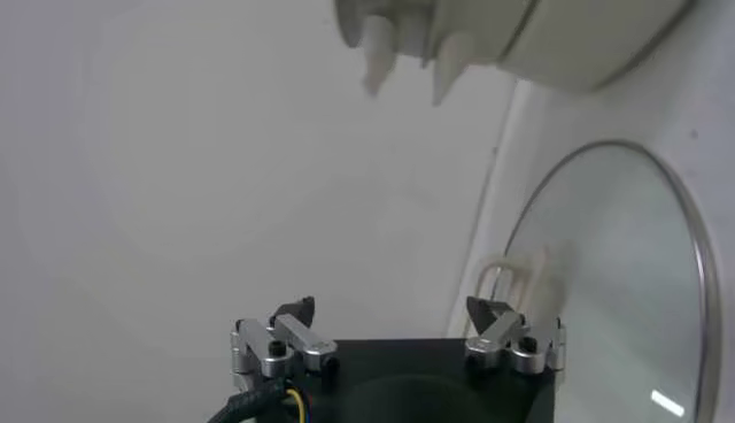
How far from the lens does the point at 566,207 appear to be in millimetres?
315

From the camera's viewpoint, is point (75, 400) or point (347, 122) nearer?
point (347, 122)

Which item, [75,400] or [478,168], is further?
[75,400]

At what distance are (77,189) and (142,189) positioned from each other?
11.7cm

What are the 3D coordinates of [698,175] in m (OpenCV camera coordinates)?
(0.168, -0.022, 0.191)

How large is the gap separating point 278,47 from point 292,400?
1.956 ft

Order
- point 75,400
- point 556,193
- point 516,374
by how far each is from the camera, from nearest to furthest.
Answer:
point 516,374
point 556,193
point 75,400

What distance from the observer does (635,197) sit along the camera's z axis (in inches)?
9.17

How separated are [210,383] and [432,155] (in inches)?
21.88

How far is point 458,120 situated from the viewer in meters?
0.611

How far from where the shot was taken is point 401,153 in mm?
621

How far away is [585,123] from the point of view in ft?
1.058

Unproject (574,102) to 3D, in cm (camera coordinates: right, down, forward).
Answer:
(19.5, -10.8, 35.4)

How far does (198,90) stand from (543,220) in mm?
562

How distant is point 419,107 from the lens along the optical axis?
612 mm

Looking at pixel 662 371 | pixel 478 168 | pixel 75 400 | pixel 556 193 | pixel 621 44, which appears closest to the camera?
pixel 662 371

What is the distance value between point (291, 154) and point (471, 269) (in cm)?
34.4

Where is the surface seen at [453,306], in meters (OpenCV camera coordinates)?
(0.145, 0.150, 0.644)

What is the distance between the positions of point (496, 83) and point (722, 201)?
47.5cm

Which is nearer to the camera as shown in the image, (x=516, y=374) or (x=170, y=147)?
(x=516, y=374)

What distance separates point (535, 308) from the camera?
32.7 cm

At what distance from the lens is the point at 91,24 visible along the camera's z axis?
0.622m

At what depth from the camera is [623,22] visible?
221 mm
